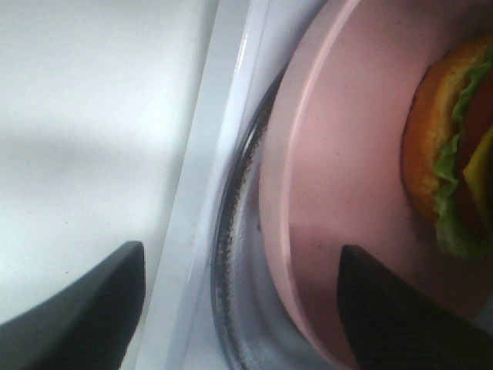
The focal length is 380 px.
Q: The gripper needs to line up with the burger at [454, 154]; what side-to-side move does that take?
1: left by 9 cm
2: right by 9 cm
A: 2
Q: What forward advance puts the fingertips level with the pink plate at [347, 154]?
1: 7 cm
2: 3 cm
3: 2 cm
A: 1
Q: how much to move the arm left or right and up or down so it lines up with the pink plate at [347, 154]
1: left by 5 cm / up by 2 cm
2: right by 5 cm / up by 2 cm
A: 2
Q: Based on the hand-eye camera, up or down to aim at the burger at [454, 154]?
1: up
2: down
A: 1
Q: Give me the depth of the burger at [454, 154].
1: 59 cm
2: 17 cm
3: 31 cm
4: 110 cm
A: 2
